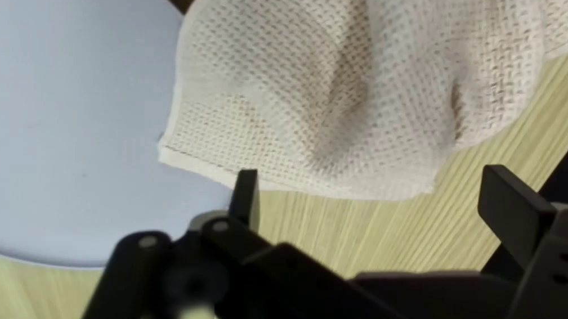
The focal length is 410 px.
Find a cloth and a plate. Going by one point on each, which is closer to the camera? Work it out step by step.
Cloth: at (289, 67), depth ≈ 21.0 cm
Plate: at (47, 101), depth ≈ 25.6 cm
Comparison: 21.0 < 25.6
Answer: cloth
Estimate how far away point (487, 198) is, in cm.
15.2
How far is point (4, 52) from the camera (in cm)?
23.6
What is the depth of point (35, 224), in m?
0.319
